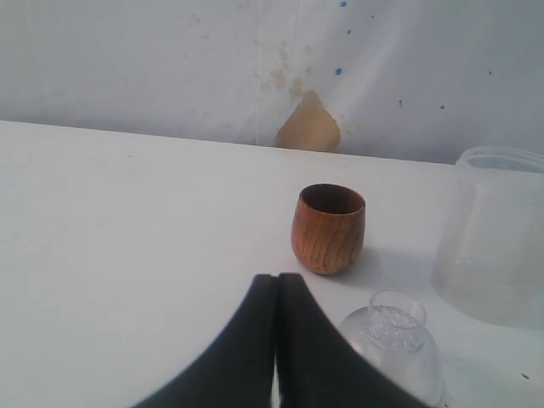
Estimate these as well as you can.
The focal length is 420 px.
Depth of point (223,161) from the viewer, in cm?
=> I'd say 68.5 cm.
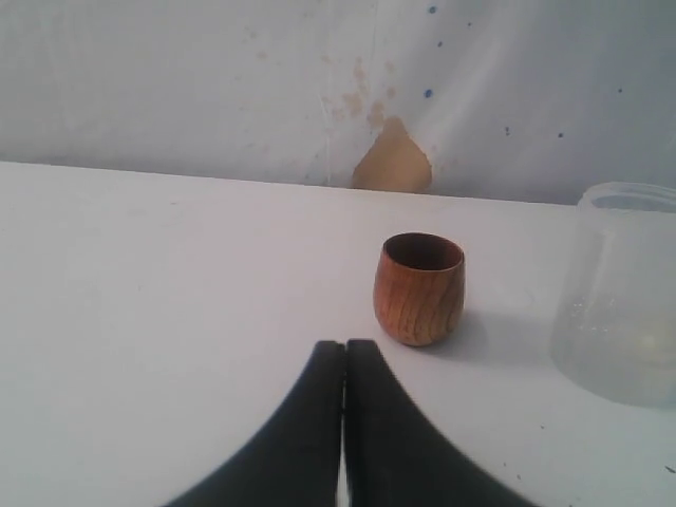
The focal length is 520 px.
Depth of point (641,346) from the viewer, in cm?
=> I'd say 36.6 cm.
